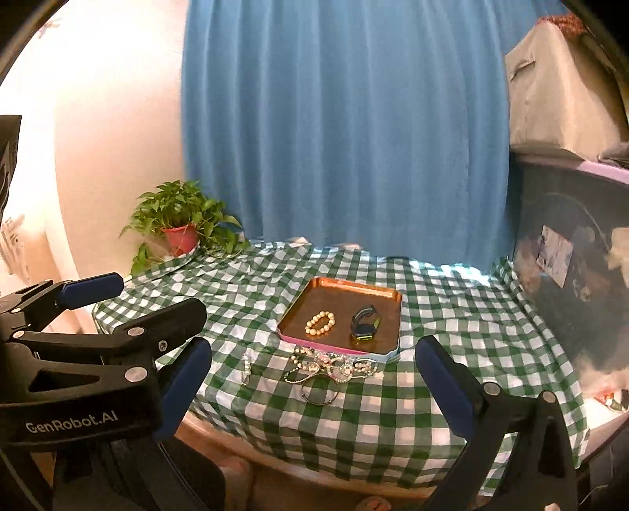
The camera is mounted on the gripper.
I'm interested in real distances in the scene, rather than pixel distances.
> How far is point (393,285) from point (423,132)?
About 18.2 inches
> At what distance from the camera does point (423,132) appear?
About 22.7 inches
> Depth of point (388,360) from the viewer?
About 16.3 inches
